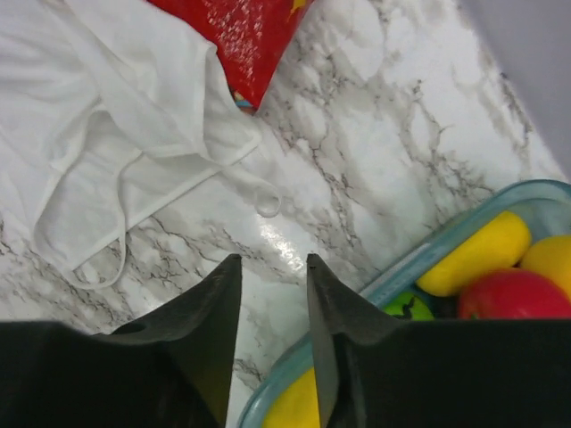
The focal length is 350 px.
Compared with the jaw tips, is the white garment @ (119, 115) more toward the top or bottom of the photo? The white garment @ (119, 115) is nearer the top of the photo than the jaw tips.
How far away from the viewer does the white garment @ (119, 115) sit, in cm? I'd estimate 30.0 cm.
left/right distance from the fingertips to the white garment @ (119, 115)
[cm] It's 13.7 cm left.
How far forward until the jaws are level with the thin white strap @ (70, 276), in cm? Still 7.4 cm.
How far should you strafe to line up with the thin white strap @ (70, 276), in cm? About 18.3 cm left, I think.
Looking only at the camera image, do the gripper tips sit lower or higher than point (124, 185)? The gripper tips are lower in the camera image.
